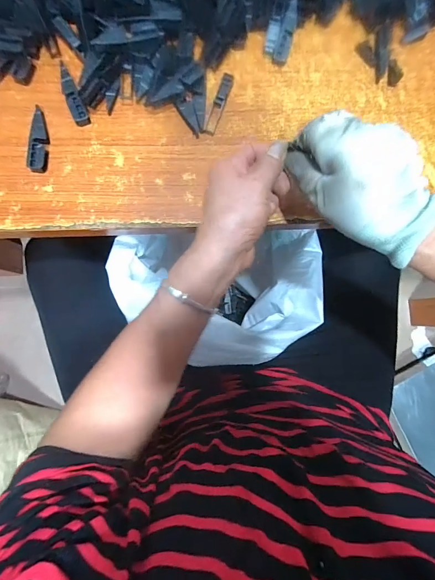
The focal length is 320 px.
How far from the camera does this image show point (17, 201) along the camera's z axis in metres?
0.33

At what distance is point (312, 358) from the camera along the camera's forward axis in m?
0.50

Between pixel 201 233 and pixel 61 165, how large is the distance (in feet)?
0.61

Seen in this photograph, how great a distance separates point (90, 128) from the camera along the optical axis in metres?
0.34

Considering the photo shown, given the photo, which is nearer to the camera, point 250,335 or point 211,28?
point 211,28

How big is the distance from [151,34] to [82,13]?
6.5cm

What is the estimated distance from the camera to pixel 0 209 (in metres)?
0.32

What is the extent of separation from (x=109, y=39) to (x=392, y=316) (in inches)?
20.65

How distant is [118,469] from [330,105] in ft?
1.39

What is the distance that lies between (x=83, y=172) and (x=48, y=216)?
0.191ft

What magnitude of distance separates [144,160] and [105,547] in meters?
0.33

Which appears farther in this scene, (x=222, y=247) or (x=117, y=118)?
(x=117, y=118)

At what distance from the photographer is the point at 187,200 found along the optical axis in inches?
13.40

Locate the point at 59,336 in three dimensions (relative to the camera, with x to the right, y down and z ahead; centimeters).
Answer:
(-22.7, 6.7, 45.9)

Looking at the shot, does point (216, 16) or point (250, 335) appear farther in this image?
point (250, 335)

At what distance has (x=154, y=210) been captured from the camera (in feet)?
1.11

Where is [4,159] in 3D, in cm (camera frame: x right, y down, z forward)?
(-21.7, -13.4, 32.6)

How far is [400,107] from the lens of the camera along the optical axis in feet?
1.23

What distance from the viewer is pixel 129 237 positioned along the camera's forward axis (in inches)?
16.72

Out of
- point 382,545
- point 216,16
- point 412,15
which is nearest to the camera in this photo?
point 382,545

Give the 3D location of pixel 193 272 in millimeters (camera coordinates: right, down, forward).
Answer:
(-19, -14, 251)

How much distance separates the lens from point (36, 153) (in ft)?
1.05

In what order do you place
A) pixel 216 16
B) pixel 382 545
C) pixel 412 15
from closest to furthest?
pixel 382 545 → pixel 216 16 → pixel 412 15
